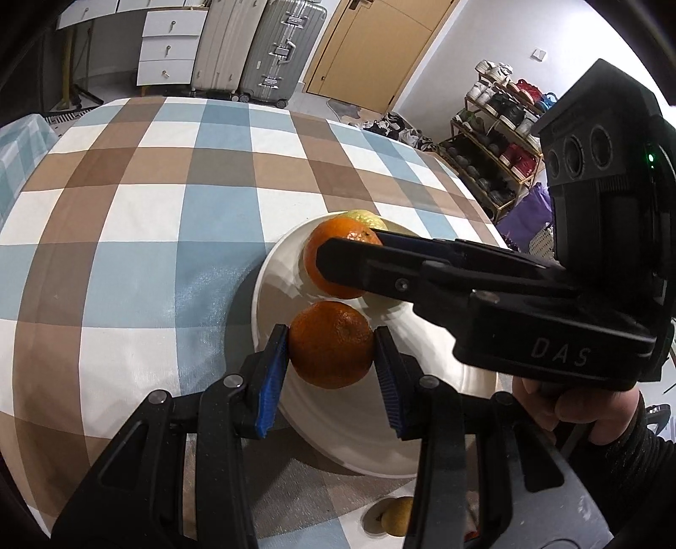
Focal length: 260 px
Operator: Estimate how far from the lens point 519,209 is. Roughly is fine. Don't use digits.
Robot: One thousand two hundred ninety-seven millimetres
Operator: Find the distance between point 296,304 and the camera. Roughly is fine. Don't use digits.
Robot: One hundred eighty-six millimetres
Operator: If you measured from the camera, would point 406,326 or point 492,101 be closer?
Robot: Point 406,326
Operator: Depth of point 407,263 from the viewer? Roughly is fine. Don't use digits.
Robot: One hundred three millimetres
